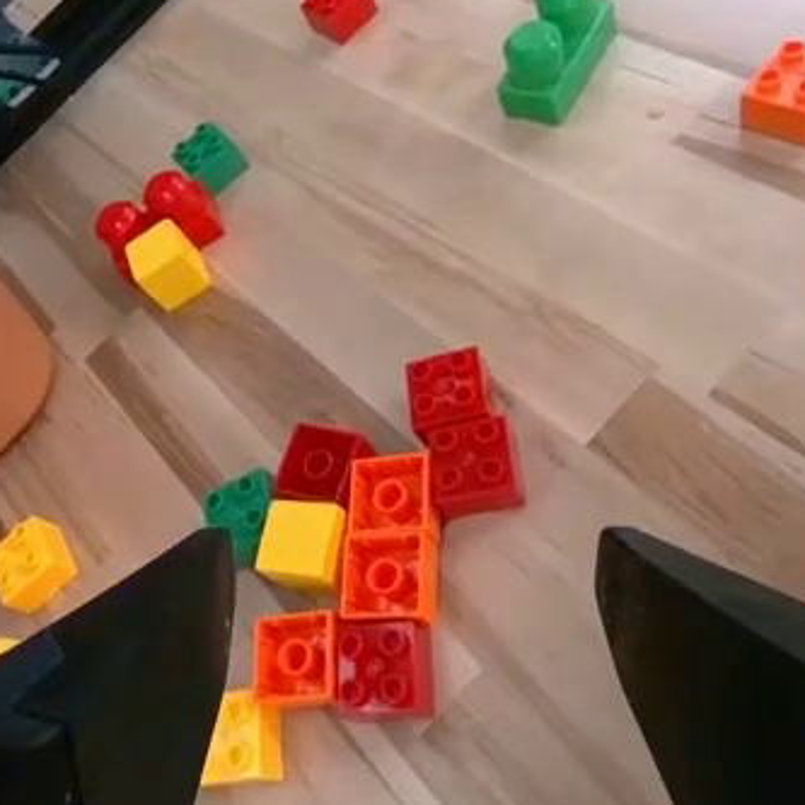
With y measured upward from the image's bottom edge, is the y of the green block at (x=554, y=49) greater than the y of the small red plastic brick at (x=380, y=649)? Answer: Yes.
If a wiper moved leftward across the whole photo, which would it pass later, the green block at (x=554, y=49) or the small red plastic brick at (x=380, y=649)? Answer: The small red plastic brick.
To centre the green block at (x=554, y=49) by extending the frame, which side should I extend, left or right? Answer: Right.
